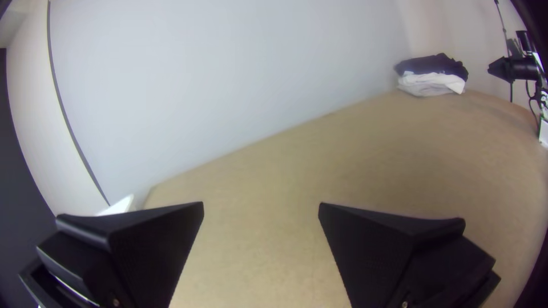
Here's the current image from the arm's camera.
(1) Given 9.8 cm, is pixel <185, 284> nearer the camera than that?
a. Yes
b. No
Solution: b. No
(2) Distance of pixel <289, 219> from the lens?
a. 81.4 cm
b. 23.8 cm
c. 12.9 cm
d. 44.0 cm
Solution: b. 23.8 cm
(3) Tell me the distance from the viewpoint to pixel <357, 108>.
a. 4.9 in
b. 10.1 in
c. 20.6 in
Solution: c. 20.6 in
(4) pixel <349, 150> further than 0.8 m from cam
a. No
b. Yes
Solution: a. No
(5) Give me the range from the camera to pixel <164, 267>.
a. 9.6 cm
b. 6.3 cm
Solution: b. 6.3 cm
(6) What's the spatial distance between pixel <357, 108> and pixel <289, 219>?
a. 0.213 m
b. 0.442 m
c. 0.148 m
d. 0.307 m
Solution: b. 0.442 m
